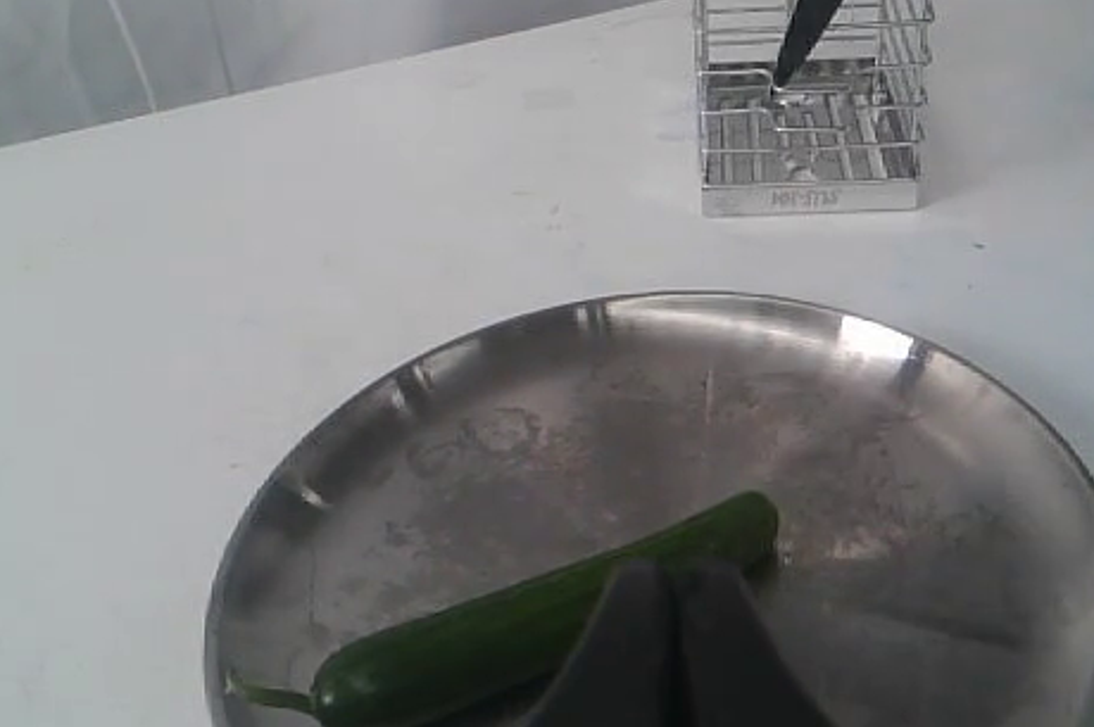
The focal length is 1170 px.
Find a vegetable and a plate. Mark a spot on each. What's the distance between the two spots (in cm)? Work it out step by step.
Vegetable: at (422, 668), depth ≈ 29.7 cm
Plate: at (945, 597), depth ≈ 32.6 cm
Gap across the image ≈ 14.0 cm
Depth gap = 32.6 - 29.7 = 2.9 cm
Straight-line distance = √(gap across the image² + depth gap²) = √(14.0² + 2.9²) = 14.3 cm
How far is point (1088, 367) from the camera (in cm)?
41.7
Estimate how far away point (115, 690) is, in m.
0.32
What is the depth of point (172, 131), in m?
0.65
